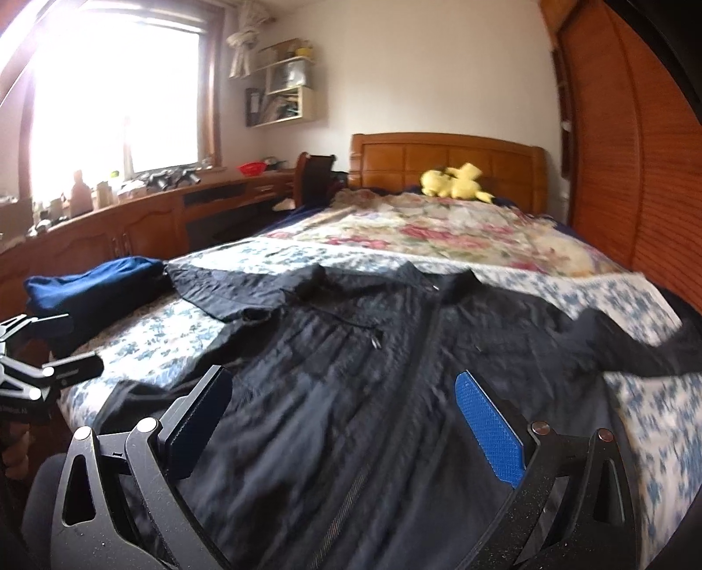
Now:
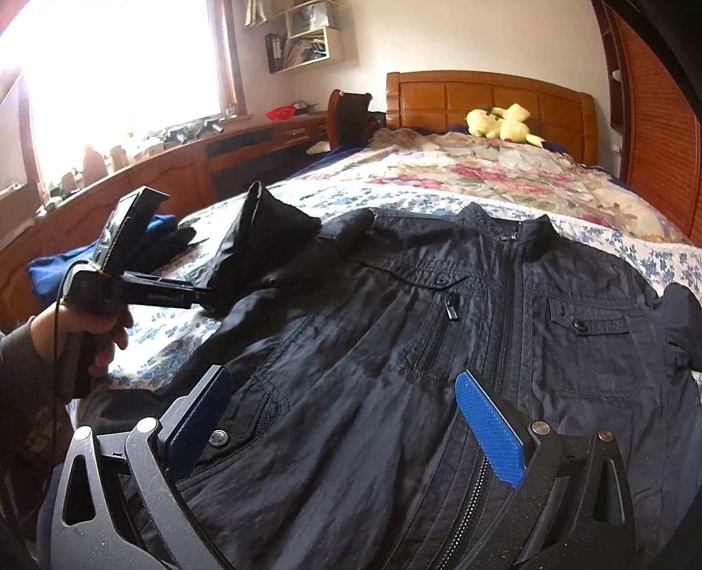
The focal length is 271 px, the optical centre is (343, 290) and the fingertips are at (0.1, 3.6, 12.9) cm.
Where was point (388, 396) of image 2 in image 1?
[325, 390]
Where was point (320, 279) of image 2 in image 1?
[280, 317]
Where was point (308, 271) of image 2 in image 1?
[272, 311]
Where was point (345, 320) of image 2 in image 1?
[298, 345]
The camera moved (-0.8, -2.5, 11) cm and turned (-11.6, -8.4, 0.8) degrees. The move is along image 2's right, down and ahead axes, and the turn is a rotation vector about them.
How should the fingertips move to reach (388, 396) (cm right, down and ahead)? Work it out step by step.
Same point in image 1: (325, 390)
Lens distortion: small
Without the rotation = (325, 390) rotated by (11.6, 8.4, -0.8) degrees = (366, 331)
Shift in y = 331 - 396 = -65 px
Pixels from centre = 331 - 290 = 41 px
Depth = (focal length * move down - pixels from centre * move ahead) / shift = (271 * (-2.5) - 41 * 11) / (-65) = (-677.5 - 451) / (-65) = -1128.5 / (-65) = 17.4 cm
Right of the camera ~ 3.1 cm
Down from the camera ~ 7.3 cm
From the fingertips = (right, down, depth) - fingertips = (3.1, 7.3, 17.4) - (0.1, 3.6, 12.9) = (3.0, 3.7, 4.5) cm
If I closed now, would that point be between the fingertips? no
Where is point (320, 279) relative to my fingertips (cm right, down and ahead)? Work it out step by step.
Same point in image 1: (280, 317)
Lens distortion: too large to triangulate
Depth by eye ~ 29.3 cm
Right of the camera = (x - centre x) * depth / focal length = (320 - 343) * 29.3 / 271 = -2.5 cm
Down from the camera = (y - centre y) * depth / focal length = (279 - 290) * 29.3 / 271 = -1.2 cm
From the fingertips = (right, down, depth) - fingertips = (-2.5, -1.2, 29.3) - (0.1, 3.6, 12.9) = (-2.6, -4.8, 16.4) cm
If I closed now, would that point be between the fingertips? no
